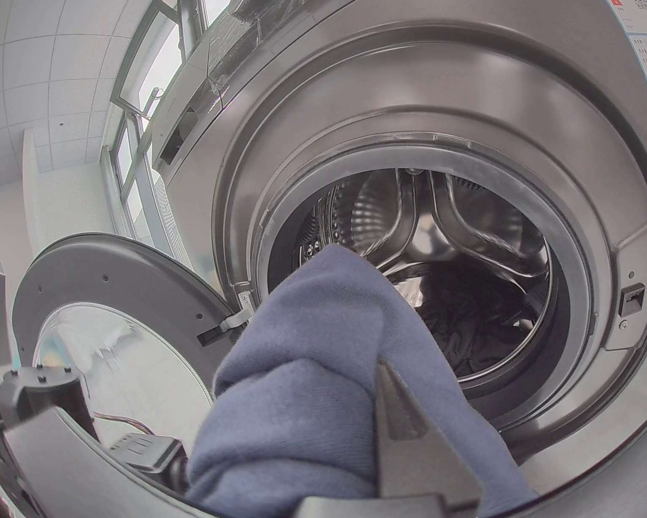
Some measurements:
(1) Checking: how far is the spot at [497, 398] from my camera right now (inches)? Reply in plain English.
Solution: It's roughly 6.9 inches from the lens.
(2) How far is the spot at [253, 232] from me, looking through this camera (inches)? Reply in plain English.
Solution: About 9.1 inches.
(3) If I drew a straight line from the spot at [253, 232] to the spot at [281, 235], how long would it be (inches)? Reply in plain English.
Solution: That's roughly 1.4 inches.
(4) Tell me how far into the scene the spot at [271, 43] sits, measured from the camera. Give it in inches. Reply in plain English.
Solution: It's 5.1 inches away.
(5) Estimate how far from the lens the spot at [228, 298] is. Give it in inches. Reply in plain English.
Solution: Looks like 11.5 inches.
